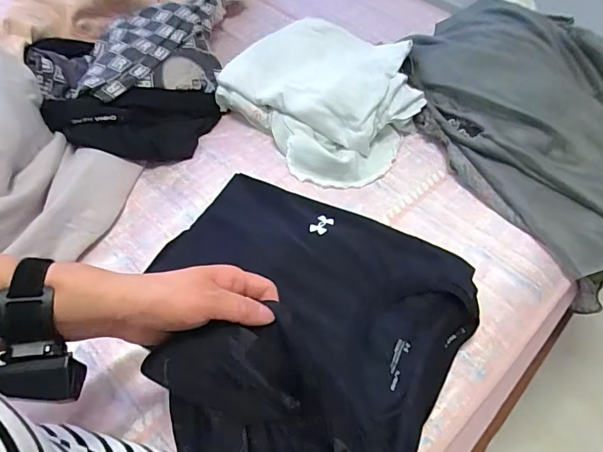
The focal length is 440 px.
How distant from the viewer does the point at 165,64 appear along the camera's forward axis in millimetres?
683

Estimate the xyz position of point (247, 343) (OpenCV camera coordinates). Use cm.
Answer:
(-4.3, 9.4, 35.1)

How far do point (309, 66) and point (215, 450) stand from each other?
1.798 feet

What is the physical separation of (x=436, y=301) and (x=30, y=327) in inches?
15.59

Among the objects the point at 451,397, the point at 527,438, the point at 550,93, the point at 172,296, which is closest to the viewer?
the point at 172,296

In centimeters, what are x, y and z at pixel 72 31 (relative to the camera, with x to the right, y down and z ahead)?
(-37.3, -31.7, 71.6)

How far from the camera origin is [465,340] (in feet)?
1.67

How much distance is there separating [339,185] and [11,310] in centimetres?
44.7

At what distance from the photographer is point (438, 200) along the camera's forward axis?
638mm

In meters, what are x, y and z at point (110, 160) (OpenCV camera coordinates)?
(-0.270, -0.093, 0.621)

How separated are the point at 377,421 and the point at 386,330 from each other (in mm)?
95

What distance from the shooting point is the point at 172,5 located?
71.8 cm

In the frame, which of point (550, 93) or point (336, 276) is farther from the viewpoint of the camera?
point (550, 93)

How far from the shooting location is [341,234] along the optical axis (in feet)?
1.83

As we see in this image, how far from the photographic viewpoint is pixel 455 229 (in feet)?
1.99

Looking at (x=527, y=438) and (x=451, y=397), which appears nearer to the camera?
(x=451, y=397)

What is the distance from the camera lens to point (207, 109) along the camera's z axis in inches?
28.00

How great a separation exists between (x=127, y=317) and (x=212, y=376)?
3.15 inches

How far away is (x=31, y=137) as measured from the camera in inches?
21.85

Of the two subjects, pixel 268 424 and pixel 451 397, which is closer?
pixel 268 424

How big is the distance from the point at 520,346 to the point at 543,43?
0.44 m

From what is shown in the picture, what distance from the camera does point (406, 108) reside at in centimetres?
68.6

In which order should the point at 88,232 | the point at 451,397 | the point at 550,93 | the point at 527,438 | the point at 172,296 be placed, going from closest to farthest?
the point at 172,296, the point at 451,397, the point at 88,232, the point at 550,93, the point at 527,438
